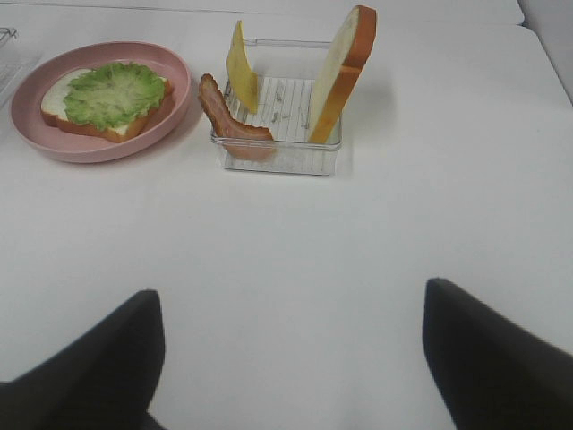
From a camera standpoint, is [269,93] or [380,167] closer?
[380,167]

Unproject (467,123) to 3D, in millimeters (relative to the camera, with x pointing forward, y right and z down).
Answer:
(530, 213, -89)

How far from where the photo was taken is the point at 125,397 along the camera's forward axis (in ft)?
0.310

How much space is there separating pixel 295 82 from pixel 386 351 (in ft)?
1.184

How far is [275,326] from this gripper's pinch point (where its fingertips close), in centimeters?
25.9

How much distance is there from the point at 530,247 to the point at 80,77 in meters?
0.528

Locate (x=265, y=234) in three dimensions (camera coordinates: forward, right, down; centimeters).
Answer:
(42.9, -2.0, 3.4)

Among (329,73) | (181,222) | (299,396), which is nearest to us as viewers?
(299,396)

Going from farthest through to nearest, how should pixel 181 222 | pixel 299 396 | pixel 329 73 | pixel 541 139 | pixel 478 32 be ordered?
pixel 478 32 → pixel 541 139 → pixel 329 73 → pixel 181 222 → pixel 299 396

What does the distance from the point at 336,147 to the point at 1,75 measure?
47.0 cm

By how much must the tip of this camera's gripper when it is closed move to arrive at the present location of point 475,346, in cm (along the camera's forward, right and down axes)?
(-2.8, 3.9, -0.1)

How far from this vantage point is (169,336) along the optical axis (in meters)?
0.365

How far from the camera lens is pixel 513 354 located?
3.18 inches

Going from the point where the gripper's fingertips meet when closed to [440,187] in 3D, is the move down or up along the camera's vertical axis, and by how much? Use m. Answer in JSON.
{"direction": "up", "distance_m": 0.043}

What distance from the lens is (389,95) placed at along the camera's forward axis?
565 millimetres

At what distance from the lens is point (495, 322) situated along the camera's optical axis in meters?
0.093

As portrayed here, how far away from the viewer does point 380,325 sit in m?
0.368

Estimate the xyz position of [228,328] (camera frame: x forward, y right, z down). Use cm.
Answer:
(36.8, -4.7, 10.6)

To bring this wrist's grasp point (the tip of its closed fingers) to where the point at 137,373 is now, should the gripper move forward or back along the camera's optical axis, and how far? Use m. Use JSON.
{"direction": "back", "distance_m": 0.020}

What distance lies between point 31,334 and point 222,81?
14.35 inches

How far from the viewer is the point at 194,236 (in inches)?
16.86

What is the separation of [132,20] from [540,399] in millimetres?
738

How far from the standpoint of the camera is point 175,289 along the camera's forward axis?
391mm

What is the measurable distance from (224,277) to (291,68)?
1.005 feet

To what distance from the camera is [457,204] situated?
45.0cm

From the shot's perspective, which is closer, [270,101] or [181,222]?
[181,222]

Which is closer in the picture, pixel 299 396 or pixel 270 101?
pixel 299 396
